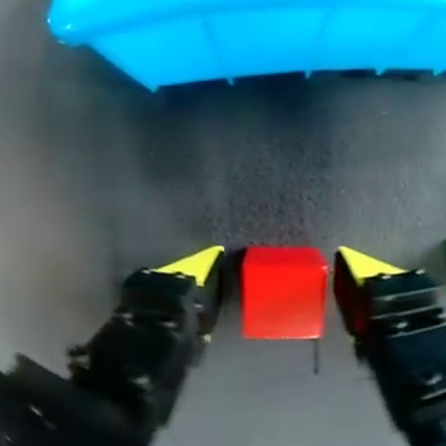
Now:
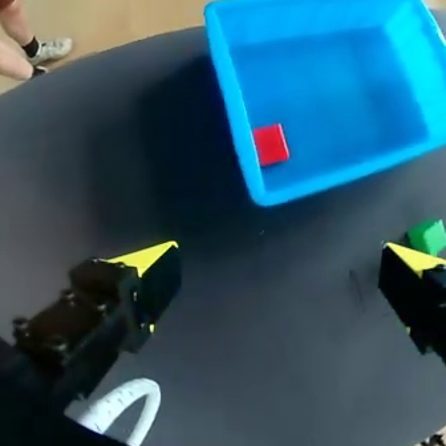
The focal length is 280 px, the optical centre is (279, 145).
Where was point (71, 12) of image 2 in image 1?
out of view
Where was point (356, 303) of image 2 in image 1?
[308, 353]
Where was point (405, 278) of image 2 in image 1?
on the gripper
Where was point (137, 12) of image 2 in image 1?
out of view
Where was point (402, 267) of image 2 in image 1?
on the gripper
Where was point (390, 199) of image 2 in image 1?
[430, 159]
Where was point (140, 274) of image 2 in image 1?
on the gripper
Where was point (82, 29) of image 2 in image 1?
out of view
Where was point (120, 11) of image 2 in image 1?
out of view
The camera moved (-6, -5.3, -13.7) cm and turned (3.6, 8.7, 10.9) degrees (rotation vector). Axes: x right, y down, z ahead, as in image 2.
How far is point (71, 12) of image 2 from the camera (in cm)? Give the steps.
In image 1: out of view, so can't triangulate
Depth ≈ 95.9 cm
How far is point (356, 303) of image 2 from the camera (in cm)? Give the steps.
In image 1: (308, 353)
Lens distortion: too large to triangulate
Depth ≈ 24.2 cm
